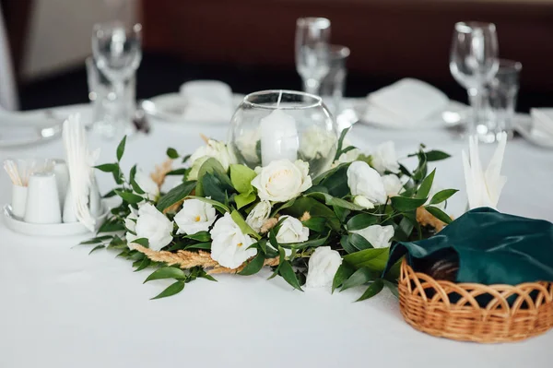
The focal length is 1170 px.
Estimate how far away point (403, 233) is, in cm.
157.0
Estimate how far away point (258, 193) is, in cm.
153.2
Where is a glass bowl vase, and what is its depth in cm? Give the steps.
Position in the image: (283, 130)
Endpoints: (230, 124), (337, 136)
Size in pixels = sqrt((337 - 230)^2 + (136 - 124)^2) = 108 px
Actual size ≈ 14.6 cm
Depth = focal length * actual size / size in pixels = 1170 * 14.6 / 108 = 158.2 cm
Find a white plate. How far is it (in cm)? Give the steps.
Position in the image: (431, 123)
Endpoints: (360, 117), (466, 116)
Size in pixels = sqrt((466 - 360)^2 + (117 - 116)^2) = 106 px
Actual size ≈ 20.1 cm
Depth = focal length * actual size / size in pixels = 1170 * 20.1 / 106 = 221.9 cm
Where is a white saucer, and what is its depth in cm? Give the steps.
Position in the image: (174, 107)
Endpoints: (143, 108), (241, 100)
Size in pixels = sqrt((241 - 143)^2 + (108 - 100)^2) = 98 px
Actual size ≈ 19.0 cm
Depth = focal length * actual size / size in pixels = 1170 * 19.0 / 98 = 226.8 cm
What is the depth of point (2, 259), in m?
1.581
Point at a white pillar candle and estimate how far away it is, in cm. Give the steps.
Position in the image: (278, 137)
Endpoints: (277, 159), (279, 109)
Size in pixels = sqrt((279 - 277)^2 + (159 - 109)^2) = 50 px
Actual size ≈ 6.7 cm
Depth = focal length * actual size / size in pixels = 1170 * 6.7 / 50 = 156.8 cm
